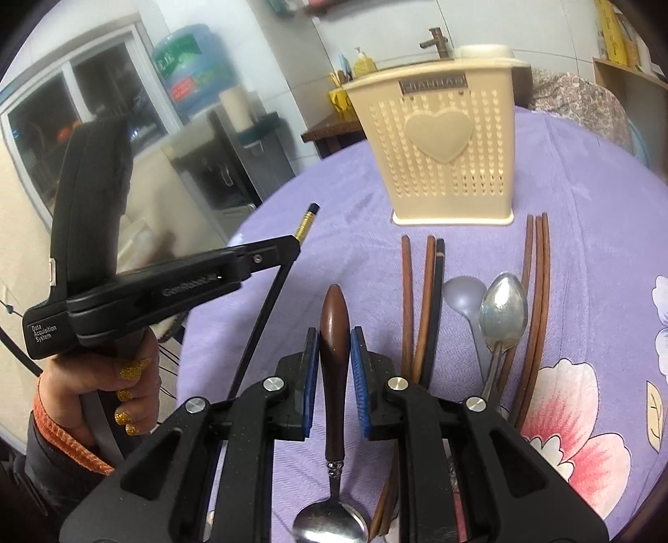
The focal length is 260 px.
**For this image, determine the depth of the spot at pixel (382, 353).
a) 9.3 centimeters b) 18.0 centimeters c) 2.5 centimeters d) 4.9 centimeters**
b

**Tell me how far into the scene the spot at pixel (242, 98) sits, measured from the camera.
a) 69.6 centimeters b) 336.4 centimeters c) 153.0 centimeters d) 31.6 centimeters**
a

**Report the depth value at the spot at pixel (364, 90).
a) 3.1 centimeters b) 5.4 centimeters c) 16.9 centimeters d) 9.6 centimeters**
c

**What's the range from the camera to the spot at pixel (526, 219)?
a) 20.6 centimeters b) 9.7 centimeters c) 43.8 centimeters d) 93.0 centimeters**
a

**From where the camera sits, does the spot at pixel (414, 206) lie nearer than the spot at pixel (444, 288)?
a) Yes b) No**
b

